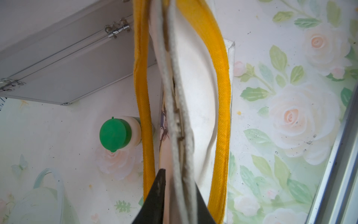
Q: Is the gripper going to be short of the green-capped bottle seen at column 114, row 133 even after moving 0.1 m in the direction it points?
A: No.
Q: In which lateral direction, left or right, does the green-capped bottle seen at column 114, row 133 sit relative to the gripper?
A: left
